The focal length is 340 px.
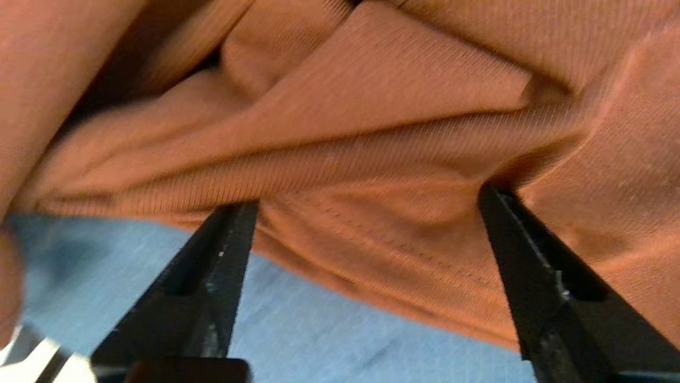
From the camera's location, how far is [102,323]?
6.94 inches

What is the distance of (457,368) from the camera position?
0.18 m

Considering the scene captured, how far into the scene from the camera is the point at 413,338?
0.557ft

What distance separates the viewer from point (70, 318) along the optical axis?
17.7 centimetres

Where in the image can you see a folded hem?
(404,250)
